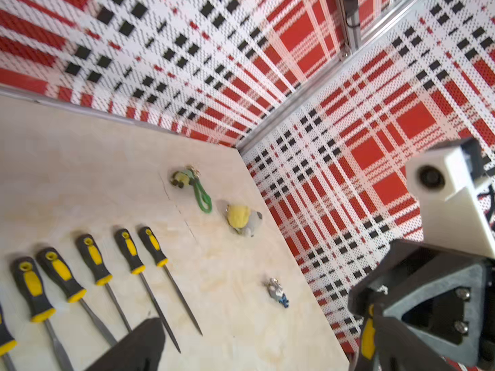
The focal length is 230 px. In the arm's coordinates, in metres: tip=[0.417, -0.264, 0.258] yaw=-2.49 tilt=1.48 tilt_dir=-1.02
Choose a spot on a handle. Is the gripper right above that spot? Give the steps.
Handle: pixel (51, 260)
Where the gripper would land: below the image
Gap right in the image ≈ -0.084 m
Gap up in the image ≈ 0.113 m
Image right, in the arm's axes = (cos(yaw), sin(yaw)) = (cos(-2.49), sin(-2.49)) = (-0.795, -0.606)
Image up, in the arm's axes = (-sin(yaw), cos(yaw)) = (0.606, -0.795)
Move = gap right × image right + gap up × image up = -0.084 × (-0.795, -0.606) + 0.113 × (0.606, -0.795) = (0.135, -0.039) m
New position = tip + move = (0.417, -0.264) + (0.135, -0.039) = (0.552, -0.303) m
Distance to move = √(0.135² + (-0.039)²) = 0.141 m
Lined up (within 0.02 m)? 0.141 ≥ 0.02, so no
